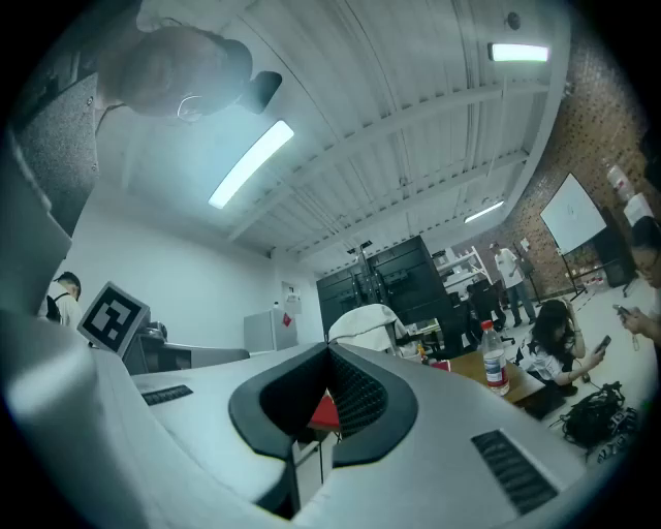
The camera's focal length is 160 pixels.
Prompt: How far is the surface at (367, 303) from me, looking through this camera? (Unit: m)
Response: Roughly 1.376m.

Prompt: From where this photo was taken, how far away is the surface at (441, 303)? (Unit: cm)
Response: Roughly 110.1cm from the viewpoint.

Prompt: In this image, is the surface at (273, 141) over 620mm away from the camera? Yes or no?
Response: Yes.

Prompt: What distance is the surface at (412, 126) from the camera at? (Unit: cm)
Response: Roughly 155.1cm from the viewpoint.

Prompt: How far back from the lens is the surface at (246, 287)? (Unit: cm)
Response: Estimated at 246.4cm.

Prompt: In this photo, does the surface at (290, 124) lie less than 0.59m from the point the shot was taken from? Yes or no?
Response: No.

